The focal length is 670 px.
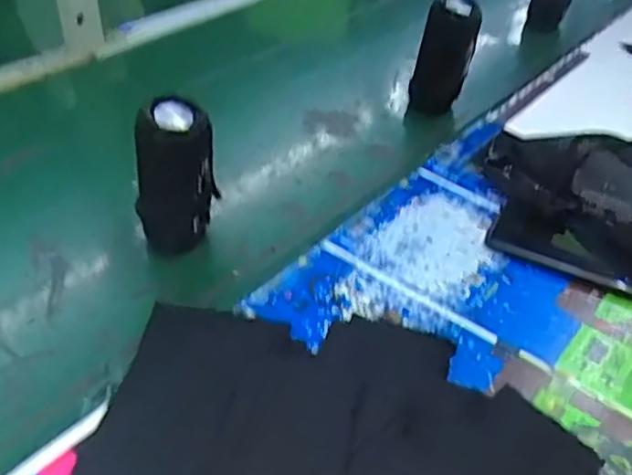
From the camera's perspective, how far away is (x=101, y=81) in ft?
3.026

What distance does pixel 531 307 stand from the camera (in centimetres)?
60.2

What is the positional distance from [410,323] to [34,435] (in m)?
0.309

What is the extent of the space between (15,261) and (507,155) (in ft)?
1.688

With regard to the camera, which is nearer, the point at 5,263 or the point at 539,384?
the point at 539,384

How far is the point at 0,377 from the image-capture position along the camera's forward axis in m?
0.524

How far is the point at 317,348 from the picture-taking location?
545 millimetres

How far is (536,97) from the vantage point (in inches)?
36.73

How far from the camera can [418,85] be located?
0.856 metres

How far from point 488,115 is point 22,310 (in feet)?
1.962

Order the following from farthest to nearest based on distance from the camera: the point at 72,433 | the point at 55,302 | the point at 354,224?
the point at 354,224
the point at 55,302
the point at 72,433

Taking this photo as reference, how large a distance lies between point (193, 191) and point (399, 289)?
0.204 meters

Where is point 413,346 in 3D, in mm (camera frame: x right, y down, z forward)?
(75, 84, 517)

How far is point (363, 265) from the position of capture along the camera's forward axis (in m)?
0.632

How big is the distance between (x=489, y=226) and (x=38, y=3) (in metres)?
1.032

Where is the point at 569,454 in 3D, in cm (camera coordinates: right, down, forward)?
(18.2, 15.6, 48.4)

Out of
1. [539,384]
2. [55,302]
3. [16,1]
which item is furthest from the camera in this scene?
[16,1]

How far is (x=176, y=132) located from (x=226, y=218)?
15.7cm

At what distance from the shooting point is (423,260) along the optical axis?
0.643 metres

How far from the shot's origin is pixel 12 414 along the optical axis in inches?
19.58

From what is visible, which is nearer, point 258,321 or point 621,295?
point 258,321

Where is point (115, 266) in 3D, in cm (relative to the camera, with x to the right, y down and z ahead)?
(-18.5, 2.7, 62.2)

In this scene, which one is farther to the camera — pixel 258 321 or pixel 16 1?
pixel 16 1
